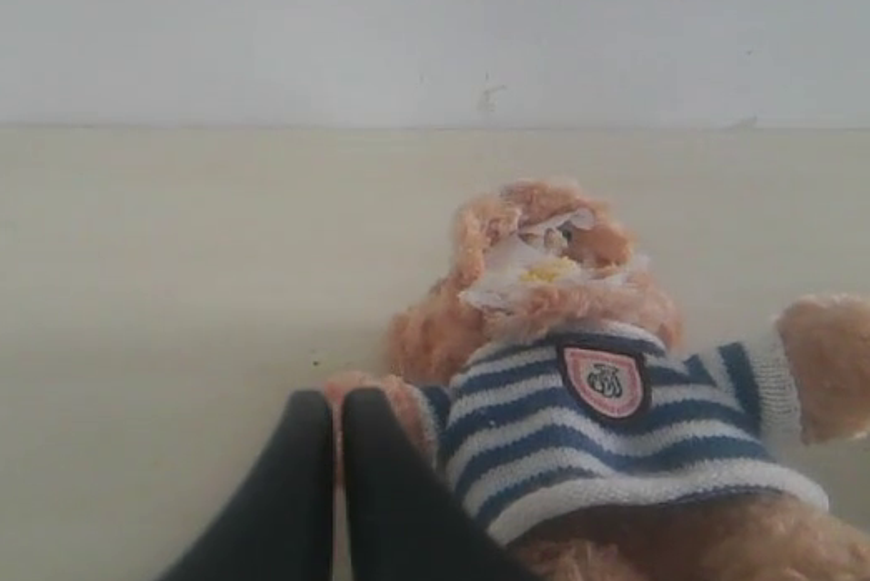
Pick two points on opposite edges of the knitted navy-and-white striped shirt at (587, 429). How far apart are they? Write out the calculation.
Physical size ~ 13.4 cm
Edges: (429, 448), (798, 406)
Size in pixels = sqrt((798 - 429)**2 + (448 - 406)**2) = 371 px
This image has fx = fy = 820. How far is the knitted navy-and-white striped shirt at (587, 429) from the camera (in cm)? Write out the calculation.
Depth = focal length * physical size / size in pixels = 820 * 13.4 / 371 = 29.6 cm
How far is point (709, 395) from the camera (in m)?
0.30
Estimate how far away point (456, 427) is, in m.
0.29
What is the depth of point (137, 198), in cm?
58.0
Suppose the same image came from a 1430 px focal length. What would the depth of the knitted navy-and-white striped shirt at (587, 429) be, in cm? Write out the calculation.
Depth = focal length * physical size / size in pixels = 1430 * 13.4 / 371 = 51.6 cm
